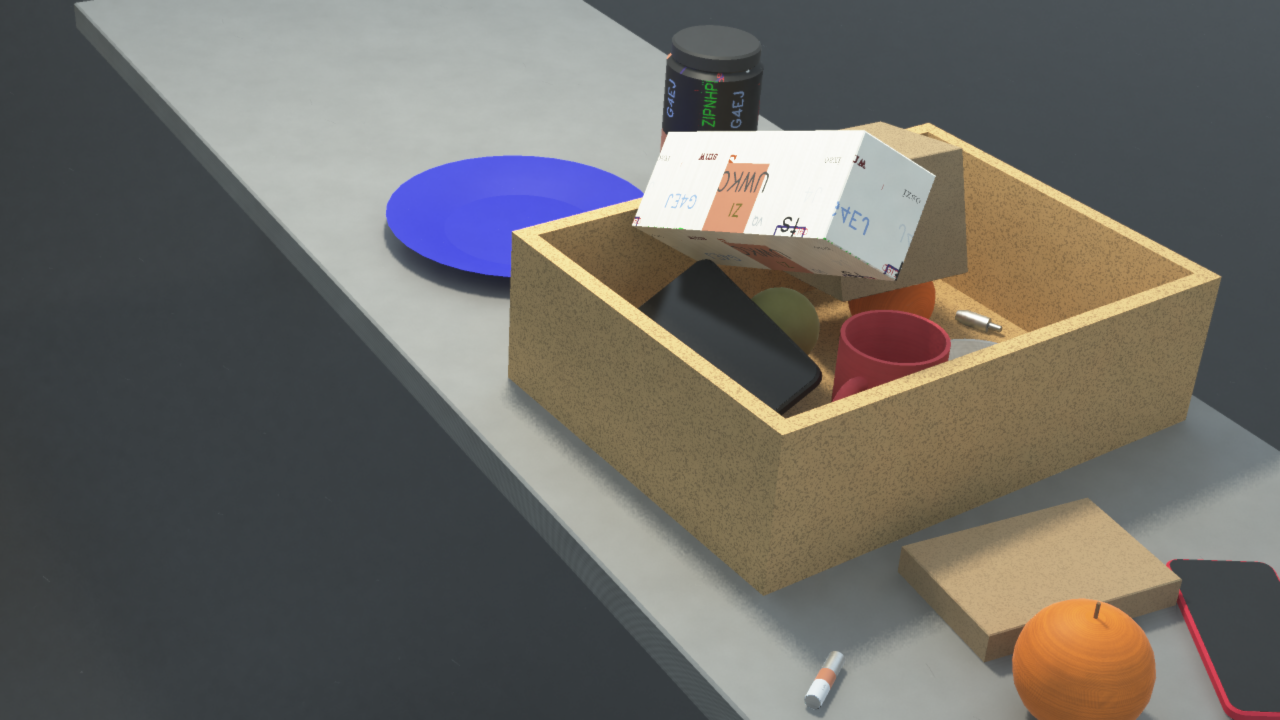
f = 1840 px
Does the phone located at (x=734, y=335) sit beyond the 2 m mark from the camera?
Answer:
No
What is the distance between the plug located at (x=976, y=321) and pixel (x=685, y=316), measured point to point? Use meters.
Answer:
0.27 m
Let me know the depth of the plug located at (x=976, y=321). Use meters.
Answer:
1.44 m
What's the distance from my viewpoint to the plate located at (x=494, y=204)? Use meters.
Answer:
1.59 m
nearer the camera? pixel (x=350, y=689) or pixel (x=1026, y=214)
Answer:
Pixel (x=1026, y=214)
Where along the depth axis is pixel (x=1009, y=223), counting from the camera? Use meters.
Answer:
1.44 m
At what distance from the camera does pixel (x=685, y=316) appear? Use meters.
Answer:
1.30 m
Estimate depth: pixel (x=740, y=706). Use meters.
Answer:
1.06 m
